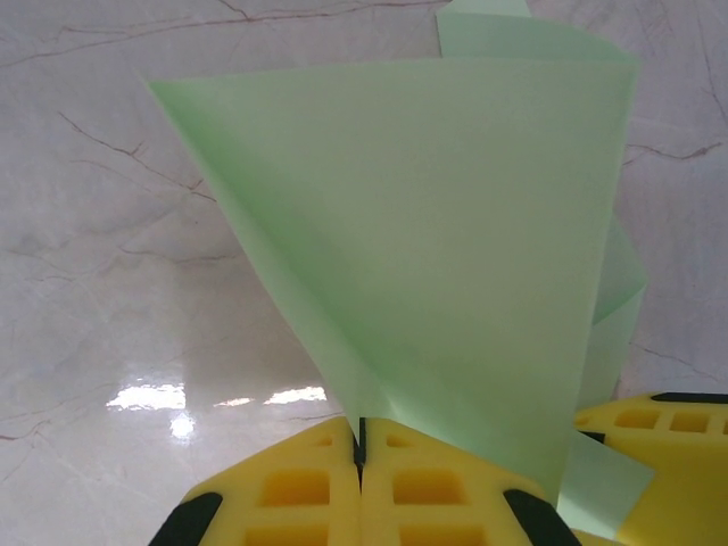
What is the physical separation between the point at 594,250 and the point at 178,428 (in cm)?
12.3

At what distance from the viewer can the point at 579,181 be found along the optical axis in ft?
0.394

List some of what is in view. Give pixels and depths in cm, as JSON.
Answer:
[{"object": "paper", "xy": [455, 251], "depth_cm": 11.9}]

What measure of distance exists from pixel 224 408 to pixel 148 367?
0.022 m

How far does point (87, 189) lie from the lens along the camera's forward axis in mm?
100

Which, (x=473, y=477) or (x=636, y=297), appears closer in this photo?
(x=473, y=477)

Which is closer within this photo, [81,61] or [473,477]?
[473,477]

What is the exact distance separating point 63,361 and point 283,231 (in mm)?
62

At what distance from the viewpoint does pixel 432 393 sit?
12.8 centimetres

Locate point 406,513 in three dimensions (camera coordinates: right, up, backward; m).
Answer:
(0.006, -0.031, -0.058)

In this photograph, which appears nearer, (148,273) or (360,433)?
(360,433)

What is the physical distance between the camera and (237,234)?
10.8cm

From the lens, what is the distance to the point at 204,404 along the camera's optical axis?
0.379 ft

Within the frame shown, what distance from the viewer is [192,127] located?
101 mm

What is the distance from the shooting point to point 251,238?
109 millimetres

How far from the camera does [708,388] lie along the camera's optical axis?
0.145 m

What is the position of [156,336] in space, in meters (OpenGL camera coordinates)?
(-0.050, -0.015, -0.110)

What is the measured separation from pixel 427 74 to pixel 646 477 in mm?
113
